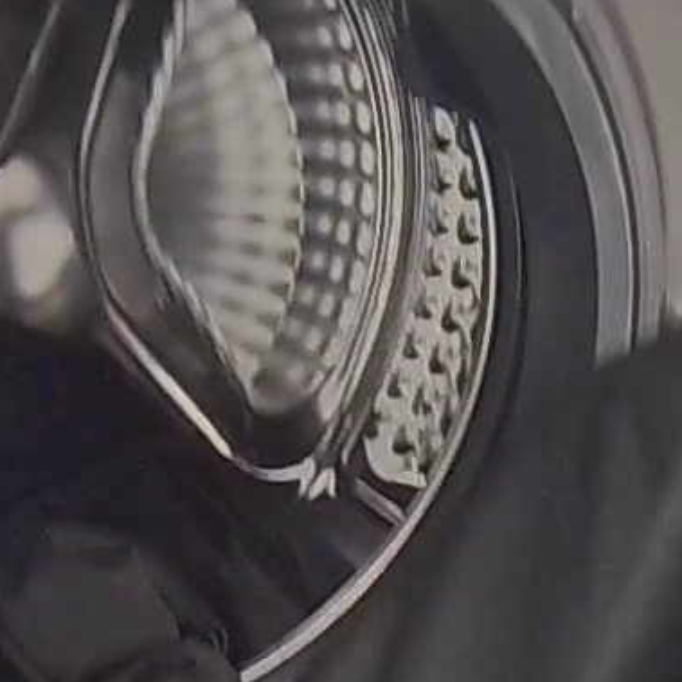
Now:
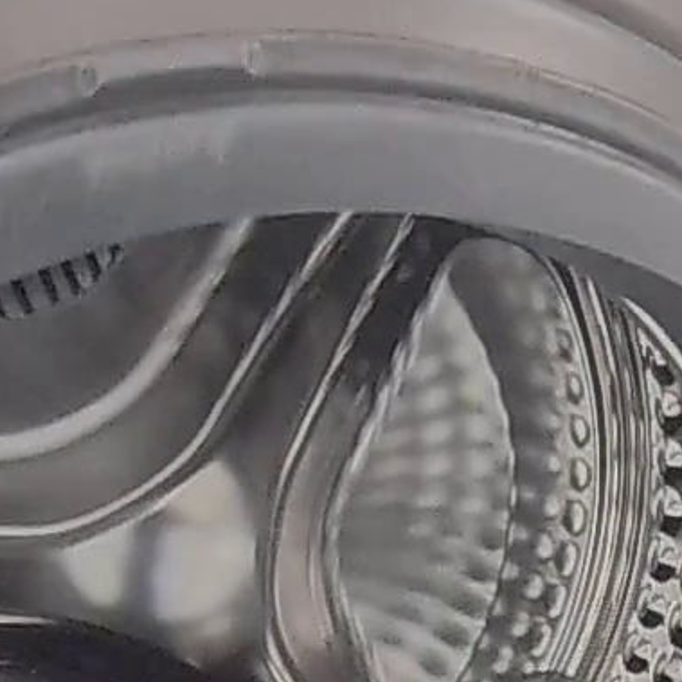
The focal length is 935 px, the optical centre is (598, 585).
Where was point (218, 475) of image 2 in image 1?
[28, 168]
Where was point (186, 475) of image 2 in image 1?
[1, 164]
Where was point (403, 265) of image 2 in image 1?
out of view
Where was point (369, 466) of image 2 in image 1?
[162, 135]
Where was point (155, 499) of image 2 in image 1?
out of view
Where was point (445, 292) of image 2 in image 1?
out of view
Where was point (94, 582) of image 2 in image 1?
out of view
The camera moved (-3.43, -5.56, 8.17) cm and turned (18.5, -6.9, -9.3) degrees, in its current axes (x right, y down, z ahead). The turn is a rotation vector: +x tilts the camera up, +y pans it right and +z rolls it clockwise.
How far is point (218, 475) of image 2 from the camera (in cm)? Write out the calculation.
Match in image 1: (28, 168)
Lens distortion: too large to triangulate
Estimated depth ≈ 38.2 cm
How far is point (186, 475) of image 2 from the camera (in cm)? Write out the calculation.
Match in image 1: (1, 164)
Lens distortion: too large to triangulate
Estimated depth ≈ 37.3 cm
